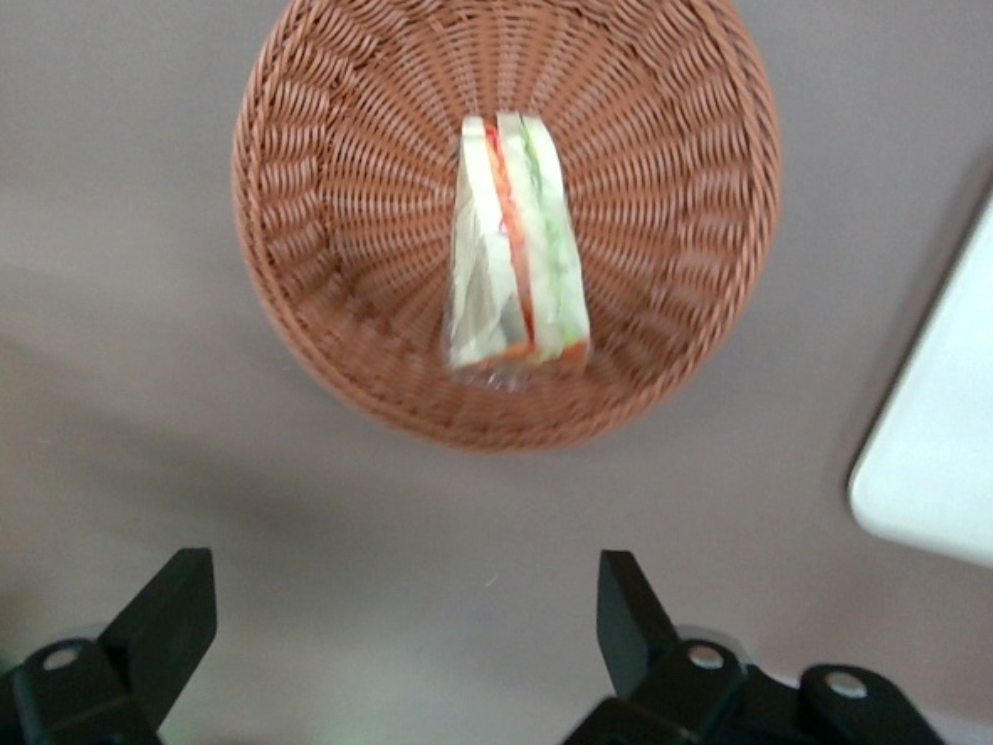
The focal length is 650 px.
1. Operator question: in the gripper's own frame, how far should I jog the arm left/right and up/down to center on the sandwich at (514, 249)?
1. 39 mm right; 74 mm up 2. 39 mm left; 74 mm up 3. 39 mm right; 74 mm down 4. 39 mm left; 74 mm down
1
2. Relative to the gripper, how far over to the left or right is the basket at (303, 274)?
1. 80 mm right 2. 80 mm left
2
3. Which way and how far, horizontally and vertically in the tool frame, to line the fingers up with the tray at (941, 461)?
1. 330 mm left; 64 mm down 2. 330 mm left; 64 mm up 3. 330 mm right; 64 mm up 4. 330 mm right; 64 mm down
4
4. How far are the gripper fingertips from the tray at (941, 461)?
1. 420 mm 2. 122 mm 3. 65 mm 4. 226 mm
1
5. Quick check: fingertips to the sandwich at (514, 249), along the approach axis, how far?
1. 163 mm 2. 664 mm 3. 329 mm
1
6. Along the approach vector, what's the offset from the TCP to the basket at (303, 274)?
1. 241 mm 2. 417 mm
1
